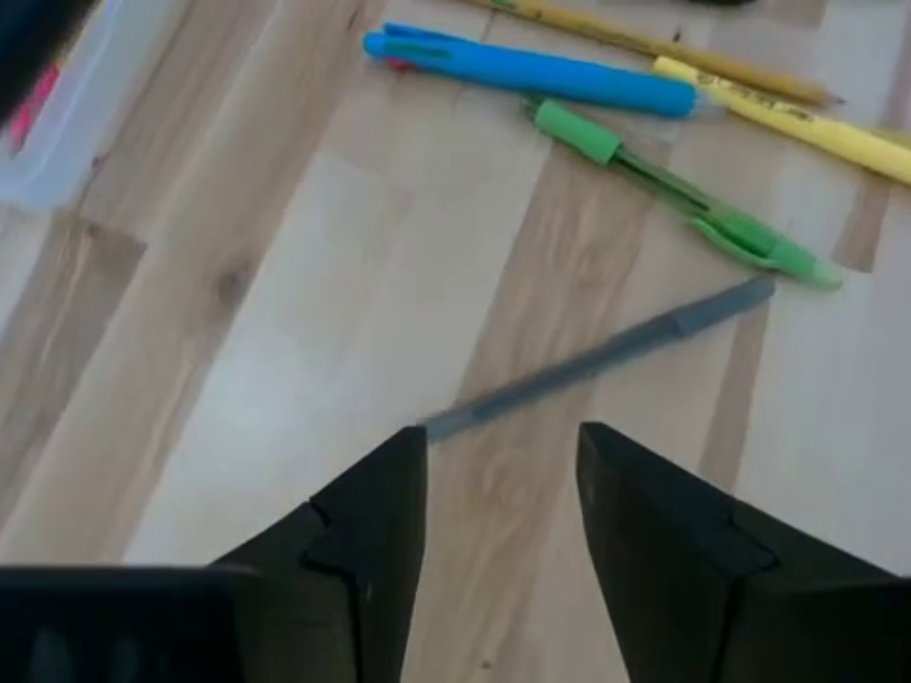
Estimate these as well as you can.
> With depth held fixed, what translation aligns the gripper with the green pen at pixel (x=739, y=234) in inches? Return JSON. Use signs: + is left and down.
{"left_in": -3.9, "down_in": -0.6}
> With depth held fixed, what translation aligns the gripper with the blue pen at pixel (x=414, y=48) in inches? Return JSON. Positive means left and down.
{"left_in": 1.0, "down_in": -3.3}
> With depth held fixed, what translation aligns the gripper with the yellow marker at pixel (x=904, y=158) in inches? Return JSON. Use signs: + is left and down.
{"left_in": -6.6, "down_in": -1.7}
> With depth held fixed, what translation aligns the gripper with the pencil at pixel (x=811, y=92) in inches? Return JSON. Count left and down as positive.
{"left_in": -5.4, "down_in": -2.7}
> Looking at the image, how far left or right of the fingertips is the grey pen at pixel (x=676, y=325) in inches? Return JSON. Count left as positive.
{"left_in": -2.9}
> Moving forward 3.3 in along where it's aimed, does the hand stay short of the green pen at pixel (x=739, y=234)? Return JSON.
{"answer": true}
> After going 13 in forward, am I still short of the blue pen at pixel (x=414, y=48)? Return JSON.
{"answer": false}
